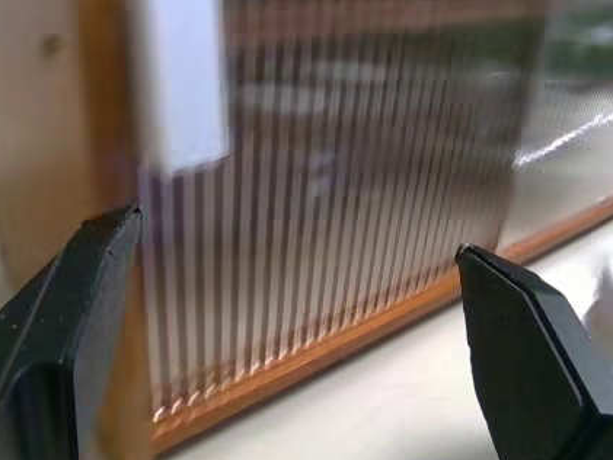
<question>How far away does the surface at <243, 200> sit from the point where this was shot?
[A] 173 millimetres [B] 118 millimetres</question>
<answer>[A]</answer>
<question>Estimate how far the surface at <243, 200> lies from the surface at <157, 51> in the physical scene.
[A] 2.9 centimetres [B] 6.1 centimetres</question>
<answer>[B]</answer>
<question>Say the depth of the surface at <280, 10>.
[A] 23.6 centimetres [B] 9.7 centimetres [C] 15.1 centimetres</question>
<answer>[C]</answer>
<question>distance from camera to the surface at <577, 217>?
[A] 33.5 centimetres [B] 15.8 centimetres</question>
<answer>[A]</answer>
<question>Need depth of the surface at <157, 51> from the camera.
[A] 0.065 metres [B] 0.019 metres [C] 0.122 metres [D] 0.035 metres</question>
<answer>[C]</answer>
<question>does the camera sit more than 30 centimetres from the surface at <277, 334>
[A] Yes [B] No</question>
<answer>[B]</answer>
